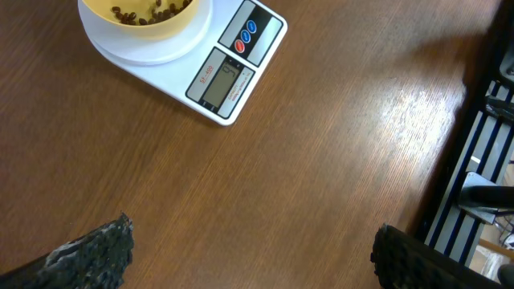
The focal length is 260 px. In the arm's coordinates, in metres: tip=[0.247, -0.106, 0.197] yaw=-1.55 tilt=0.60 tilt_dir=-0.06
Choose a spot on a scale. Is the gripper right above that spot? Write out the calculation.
Scale: at (204, 65)
Where the gripper would land: (245, 199)
Offset right in the image ≈ -0.050 m
Offset up in the image ≈ 0.150 m
Image right, in the arm's axes = (cos(yaw), sin(yaw)) = (cos(-1.55), sin(-1.55)) = (0.021, -1.000)
Image up, in the arm's axes = (-sin(yaw), cos(yaw)) = (1.000, 0.021)
Move = offset right × image right + offset up × image up = -0.050 × (0.021, -1.000) + 0.150 × (1.000, 0.021) = (0.149, 0.053) m
New position = tip + move = (0.247, -0.106) + (0.149, 0.053) = (0.396, -0.053) m
Distance to move = √(0.149² + 0.053²) = 0.158 m
Lined up (within 0.02 m)? 0.158 ≥ 0.02, so no
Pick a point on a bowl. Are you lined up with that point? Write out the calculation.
Bowl: at (161, 30)
Where the gripper would land: (245, 199)
Offset right in the image ≈ -0.086 m
Offset up in the image ≈ 0.164 m
Image right, in the arm's axes = (cos(yaw), sin(yaw)) = (cos(-1.55), sin(-1.55)) = (0.021, -1.000)
Image up, in the arm's axes = (-sin(yaw), cos(yaw)) = (1.000, 0.021)
Move = offset right × image right + offset up × image up = -0.086 × (0.021, -1.000) + 0.164 × (1.000, 0.021) = (0.162, 0.089) m
New position = tip + move = (0.247, -0.106) + (0.162, 0.089) = (0.409, -0.017) m
Distance to move = √(0.162² + 0.089²) = 0.185 m
Lined up (within 0.02 m)? 0.185 ≥ 0.02, so no
